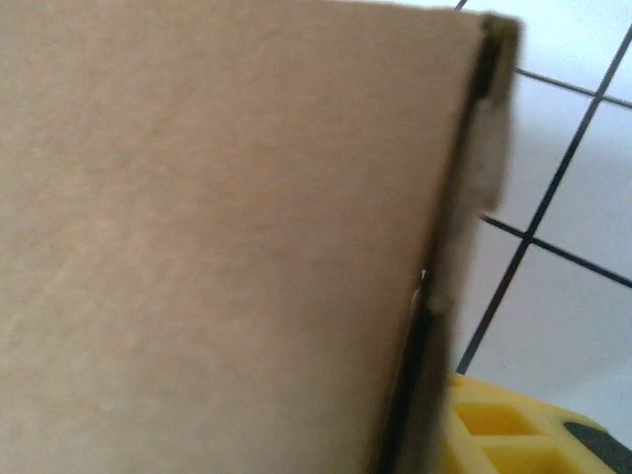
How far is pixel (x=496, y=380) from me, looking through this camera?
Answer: 6.2 in
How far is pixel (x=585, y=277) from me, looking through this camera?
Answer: 6.7 in
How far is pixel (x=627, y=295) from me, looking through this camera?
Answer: 6.5 in
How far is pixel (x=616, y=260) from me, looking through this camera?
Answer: 6.8 in
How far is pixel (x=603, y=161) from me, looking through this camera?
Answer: 7.6 in
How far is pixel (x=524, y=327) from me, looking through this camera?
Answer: 6.5 in
